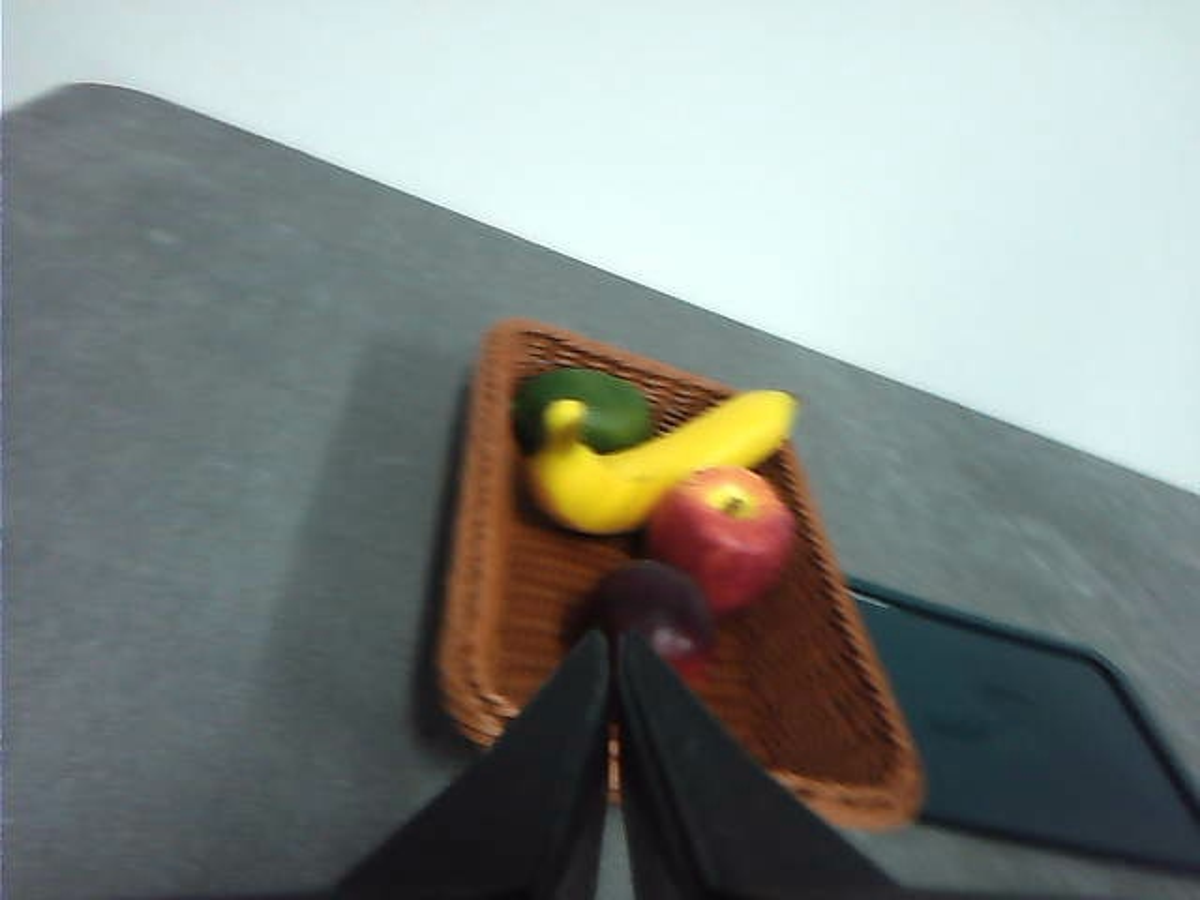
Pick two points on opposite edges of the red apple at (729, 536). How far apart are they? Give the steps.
Real size ~ 6.5 cm
Edge pixels: (674, 487), (776, 578)
Apparent size = sqrt((776 - 674)**2 + (578 - 487)**2) = 137 px
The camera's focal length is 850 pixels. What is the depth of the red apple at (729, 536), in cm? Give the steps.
Depth = focal length * real size / apparent size = 850 * 6.5 / 137 = 40.3 cm
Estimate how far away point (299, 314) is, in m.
0.515
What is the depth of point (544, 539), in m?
0.435
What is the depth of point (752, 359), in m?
0.755
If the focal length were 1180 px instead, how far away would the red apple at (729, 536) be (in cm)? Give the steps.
Depth = focal length * real size / apparent size = 1180 * 6.5 / 137 = 56.0 cm
